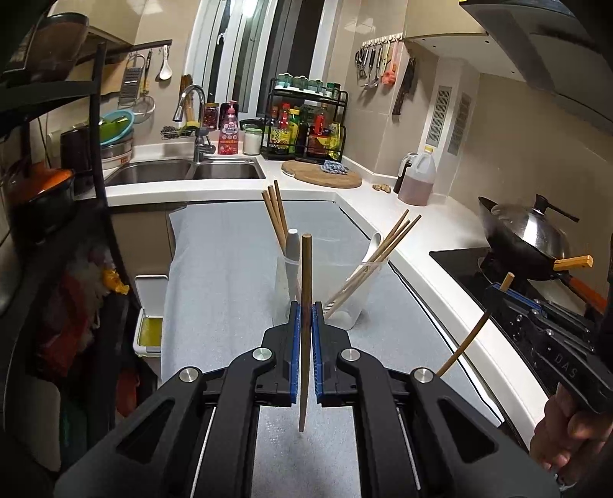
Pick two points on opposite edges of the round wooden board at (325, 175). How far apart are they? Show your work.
True size ≈ 33.8 cm
Edges: (281, 167), (361, 183)
Apparent size = √((361 - 281)² + (183 - 167)²) = 82 px
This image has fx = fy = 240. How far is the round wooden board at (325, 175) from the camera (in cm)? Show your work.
Depth = focal length · true size / apparent size = 240 · 33.8 / 82 = 98.9 cm
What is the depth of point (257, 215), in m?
0.685
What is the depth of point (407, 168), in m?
0.849
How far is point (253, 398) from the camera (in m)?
0.061
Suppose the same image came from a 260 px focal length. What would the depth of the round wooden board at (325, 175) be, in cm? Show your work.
Depth = focal length · true size / apparent size = 260 · 33.8 / 82 = 107.2 cm
